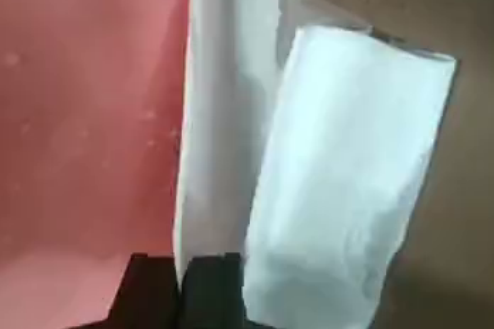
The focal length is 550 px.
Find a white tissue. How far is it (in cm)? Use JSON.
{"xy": [311, 115], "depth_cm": 14.7}
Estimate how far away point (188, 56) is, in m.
0.159
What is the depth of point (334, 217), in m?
0.152
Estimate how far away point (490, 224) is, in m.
0.126
